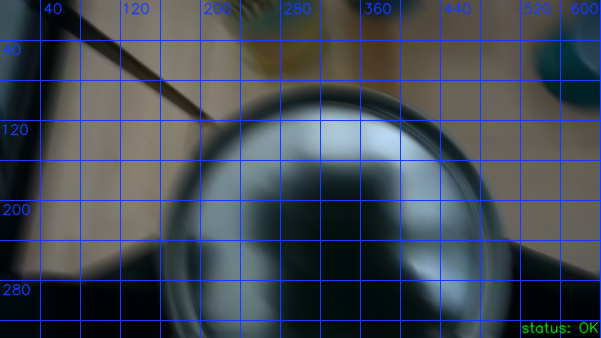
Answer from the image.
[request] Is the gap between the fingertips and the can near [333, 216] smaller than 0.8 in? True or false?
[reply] false
